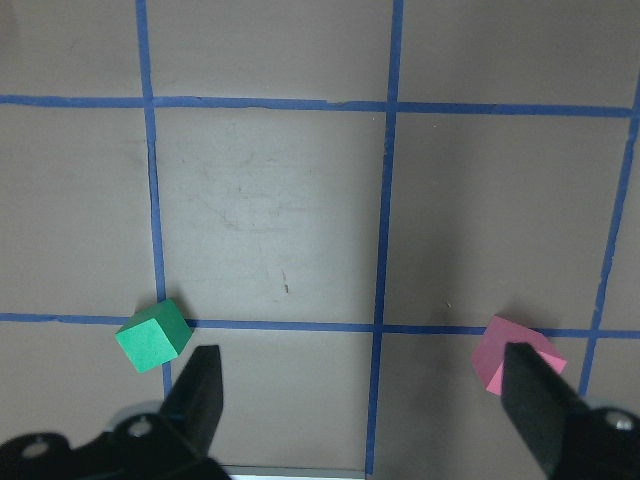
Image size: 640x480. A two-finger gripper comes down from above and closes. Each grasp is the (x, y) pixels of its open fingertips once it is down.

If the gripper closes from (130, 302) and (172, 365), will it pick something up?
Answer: Yes

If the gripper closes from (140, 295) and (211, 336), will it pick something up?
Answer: No

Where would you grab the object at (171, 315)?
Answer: [[120, 315], [192, 352]]

